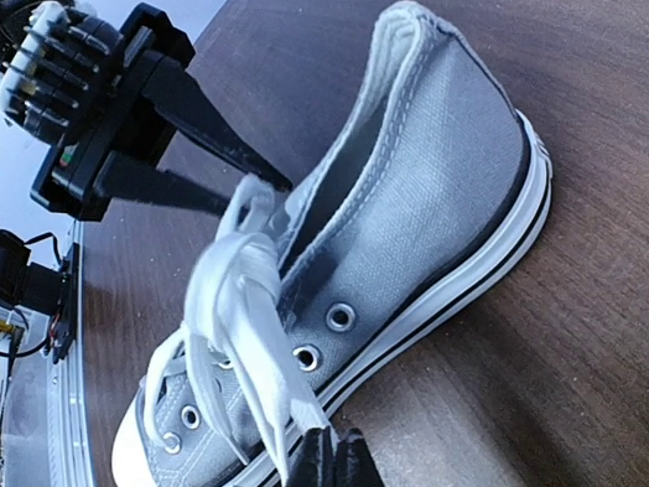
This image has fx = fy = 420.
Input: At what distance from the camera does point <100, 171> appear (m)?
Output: The camera is 0.158 meters from point <100, 171>.
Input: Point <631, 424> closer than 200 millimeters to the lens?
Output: yes
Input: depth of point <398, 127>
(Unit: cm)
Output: It's about 10.6 centimeters away.
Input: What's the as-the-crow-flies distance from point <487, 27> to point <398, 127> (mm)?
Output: Best guess: 117 millimeters.
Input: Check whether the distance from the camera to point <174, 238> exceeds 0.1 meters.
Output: yes
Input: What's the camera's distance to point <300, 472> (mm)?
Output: 74 millimeters, roughly.
